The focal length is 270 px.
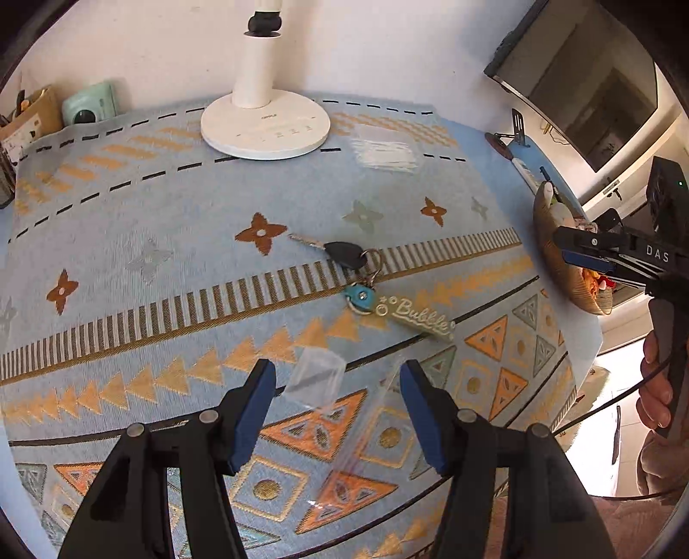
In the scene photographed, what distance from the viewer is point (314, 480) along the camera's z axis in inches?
6.08

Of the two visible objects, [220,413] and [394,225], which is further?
[394,225]

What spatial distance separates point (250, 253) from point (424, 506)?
261 mm

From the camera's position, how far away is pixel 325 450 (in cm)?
16.6

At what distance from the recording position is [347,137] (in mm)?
297

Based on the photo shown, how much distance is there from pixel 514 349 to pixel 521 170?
1.557 feet

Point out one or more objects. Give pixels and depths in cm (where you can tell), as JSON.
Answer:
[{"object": "blue tag", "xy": [361, 298], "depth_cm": 21.0}, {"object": "clear plastic wrapper", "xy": [319, 379]}, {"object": "black-headed key", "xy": [340, 254], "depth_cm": 21.6}, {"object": "woven basket", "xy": [556, 262], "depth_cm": 29.7}]

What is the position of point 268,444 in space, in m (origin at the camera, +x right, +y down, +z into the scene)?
(-0.047, 0.101, 0.157)

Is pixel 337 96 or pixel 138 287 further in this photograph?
pixel 337 96

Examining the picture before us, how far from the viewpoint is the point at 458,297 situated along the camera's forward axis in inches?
9.91

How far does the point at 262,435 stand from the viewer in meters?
0.158

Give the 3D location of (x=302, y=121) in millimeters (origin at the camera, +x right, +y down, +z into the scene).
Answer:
(-41, -208, 264)

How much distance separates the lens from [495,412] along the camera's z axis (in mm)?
216

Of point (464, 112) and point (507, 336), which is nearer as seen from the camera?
point (507, 336)

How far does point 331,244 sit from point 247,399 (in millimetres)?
161

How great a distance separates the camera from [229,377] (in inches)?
6.54

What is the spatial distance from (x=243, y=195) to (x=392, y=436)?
0.797ft

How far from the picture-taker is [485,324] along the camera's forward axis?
0.252m
